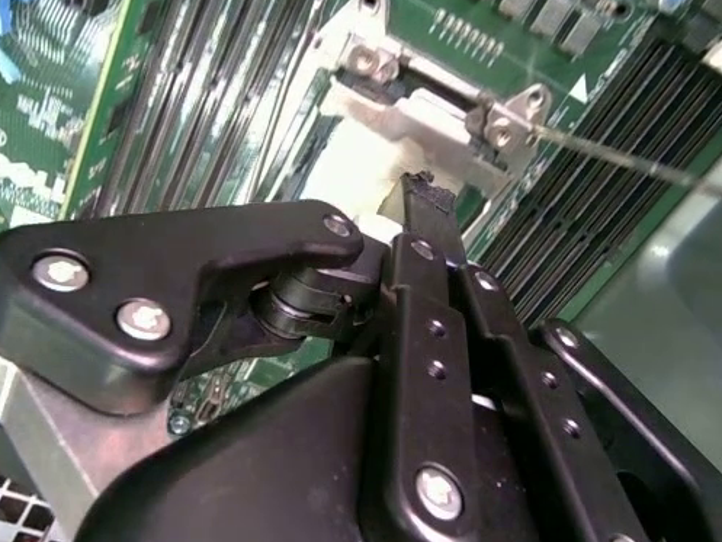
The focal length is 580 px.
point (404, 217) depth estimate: 142 mm
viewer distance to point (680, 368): 166 mm
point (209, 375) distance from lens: 228 mm
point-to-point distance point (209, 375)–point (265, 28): 133 mm
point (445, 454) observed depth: 70 mm
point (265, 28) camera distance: 155 mm
